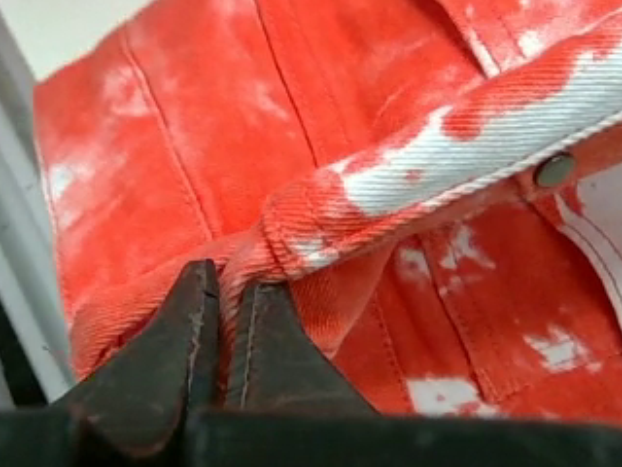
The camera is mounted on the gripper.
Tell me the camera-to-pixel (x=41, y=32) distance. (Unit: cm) 29.1 centimetres.
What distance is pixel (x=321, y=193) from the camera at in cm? 12.7 centimetres.
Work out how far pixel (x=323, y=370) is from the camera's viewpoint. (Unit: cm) 9.4 centimetres.
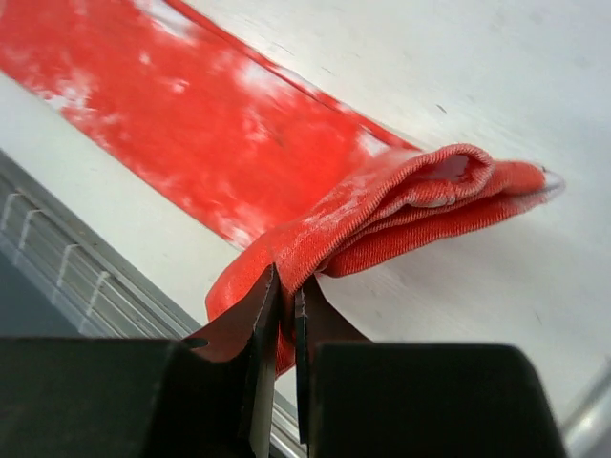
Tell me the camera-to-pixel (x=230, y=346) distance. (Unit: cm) 7.3 centimetres.
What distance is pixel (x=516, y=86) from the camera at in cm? 26.4 centimetres.
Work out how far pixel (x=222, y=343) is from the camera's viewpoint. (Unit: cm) 7.5 centimetres.
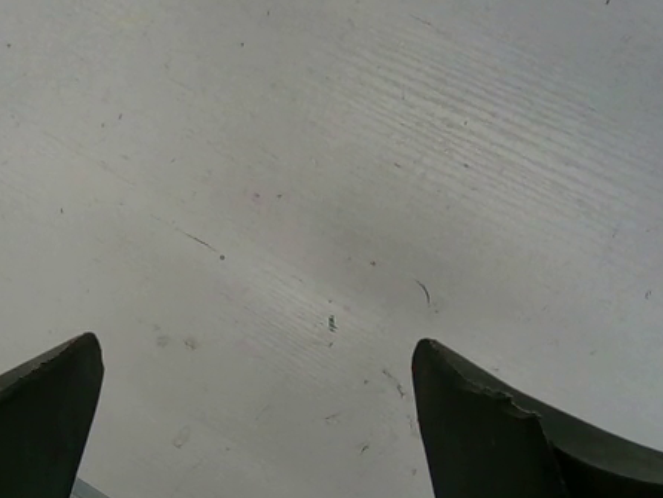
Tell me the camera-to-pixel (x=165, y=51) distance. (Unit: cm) 27.3 centimetres.
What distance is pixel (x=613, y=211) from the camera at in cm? 25.2 centimetres.
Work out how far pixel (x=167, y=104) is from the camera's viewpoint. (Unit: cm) 27.6 centimetres.
